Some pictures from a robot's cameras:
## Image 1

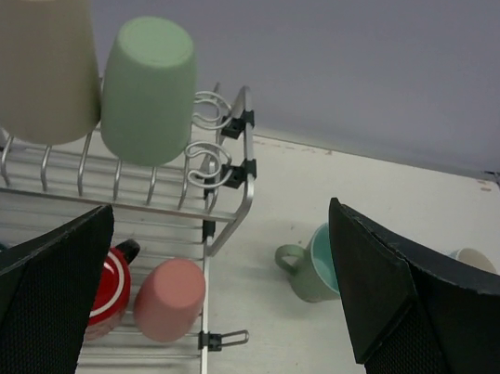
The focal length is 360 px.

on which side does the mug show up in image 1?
Left

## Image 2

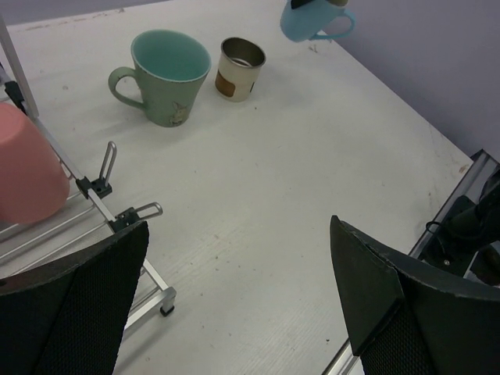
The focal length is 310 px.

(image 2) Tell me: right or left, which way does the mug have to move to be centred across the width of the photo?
Right

